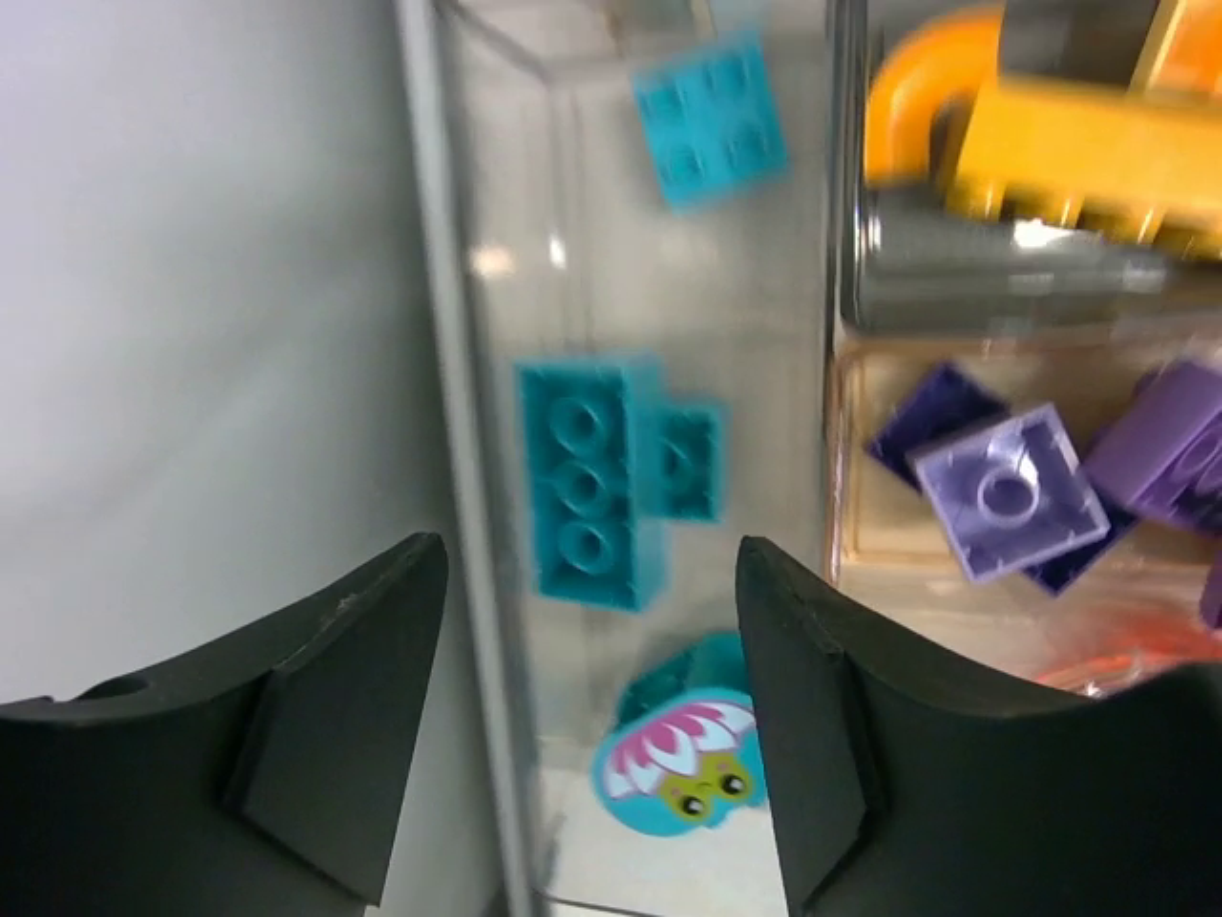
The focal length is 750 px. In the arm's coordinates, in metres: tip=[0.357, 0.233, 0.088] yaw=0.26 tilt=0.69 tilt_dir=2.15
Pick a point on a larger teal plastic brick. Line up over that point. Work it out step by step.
Larger teal plastic brick: at (592, 421)
Spot straight below the gripper: (639, 491)
Gap right in the picture ≈ -0.012 m
Gap up in the picture ≈ 0.018 m
Picture right, in the arm's axes = (cos(yaw), sin(yaw)) = (cos(0.26), sin(0.26)) = (0.966, 0.257)
Picture up, in the arm's axes = (-sin(yaw), cos(yaw)) = (-0.257, 0.966)
Move = gap right × picture right + gap up × picture up = -0.012 × (0.966, 0.257) + 0.018 × (-0.257, 0.966) = (-0.016, 0.014) m
Goal = tip + move = (0.357, 0.233) + (-0.016, 0.014) = (0.341, 0.247) m
Distance to move = √((-0.016)² + 0.014²) = 0.021 m
Lined up already (within 0.02 m)? 0.021 ≥ 0.02, so no
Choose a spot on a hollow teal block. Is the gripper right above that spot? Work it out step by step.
Hollow teal block: at (707, 106)
Spot straight below the gripper: (639, 491)
Gap right in the picture ≈ 0.015 m
Gap up in the picture ≈ 0.093 m
Picture right, in the arm's axes = (cos(yaw), sin(yaw)) = (cos(0.26), sin(0.26)) = (0.966, 0.257)
Picture up, in the arm's axes = (-sin(yaw), cos(yaw)) = (-0.257, 0.966)
Move = gap right × picture right + gap up × picture up = 0.015 × (0.966, 0.257) + 0.093 × (-0.257, 0.966) = (-0.009, 0.094) m
Goal = tip + move = (0.357, 0.233) + (-0.009, 0.094) = (0.348, 0.327) m
Distance to move = √((-0.009)² + 0.094²) = 0.094 m
Lined up (within 0.02 m)? 0.094 ≥ 0.02, so no
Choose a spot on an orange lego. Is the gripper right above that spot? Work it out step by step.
Orange lego: at (1117, 163)
Spot straight below the gripper: (639, 491)
Gap right in the picture ≈ 0.098 m
Gap up in the picture ≈ 0.074 m
Picture right, in the arm's axes = (cos(yaw), sin(yaw)) = (cos(0.26), sin(0.26)) = (0.966, 0.257)
Picture up, in the arm's axes = (-sin(yaw), cos(yaw)) = (-0.257, 0.966)
Move = gap right × picture right + gap up × picture up = 0.098 × (0.966, 0.257) + 0.074 × (-0.257, 0.966) = (0.076, 0.097) m
Goal = tip + move = (0.357, 0.233) + (0.076, 0.097) = (0.433, 0.330) m
Distance to move = √(0.076² + 0.097²) = 0.123 m
Lined up (within 0.02 m)? 0.123 ≥ 0.02, so no
